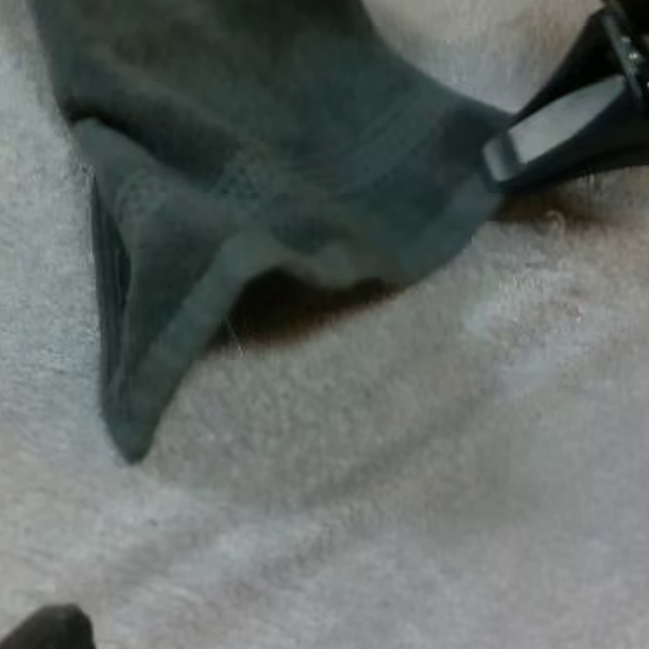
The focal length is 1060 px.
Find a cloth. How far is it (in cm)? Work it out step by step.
Position in the image: (256, 134)
Edges: (93, 212), (491, 136)
Apparent span = sqrt((491 - 93)^2 + (212 - 136)^2) = 405 px
True span ≈ 17.6 cm
Distance = focal length * true span / apparent span = 1060 * 17.6 / 405 = 46.1 cm
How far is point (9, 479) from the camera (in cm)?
36.2
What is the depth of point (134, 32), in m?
0.44
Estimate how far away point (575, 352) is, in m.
0.44
